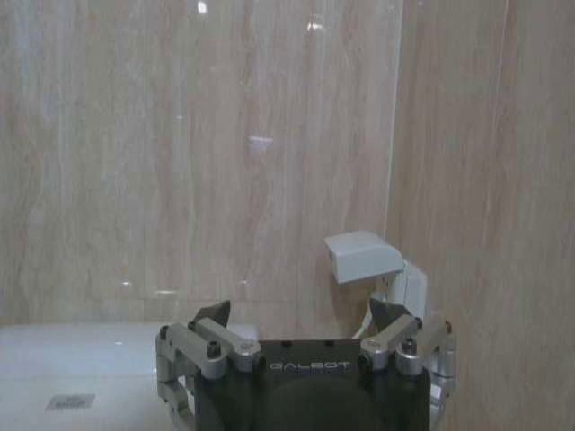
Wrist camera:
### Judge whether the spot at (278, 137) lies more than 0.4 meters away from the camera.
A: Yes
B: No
A

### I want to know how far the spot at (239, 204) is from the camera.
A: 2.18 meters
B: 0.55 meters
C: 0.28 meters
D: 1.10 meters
B

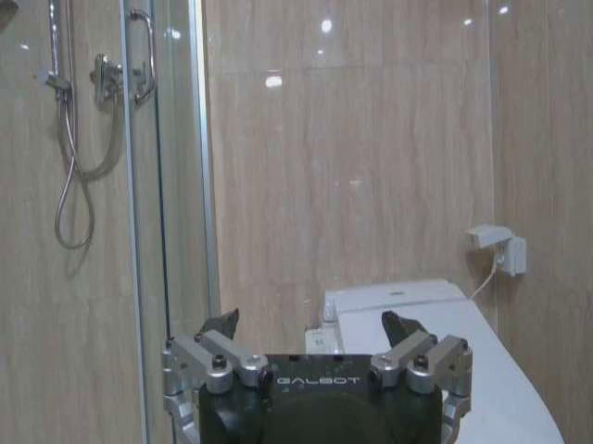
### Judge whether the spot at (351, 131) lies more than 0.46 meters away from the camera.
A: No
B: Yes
B

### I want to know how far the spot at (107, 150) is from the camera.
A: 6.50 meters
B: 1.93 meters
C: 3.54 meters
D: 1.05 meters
D

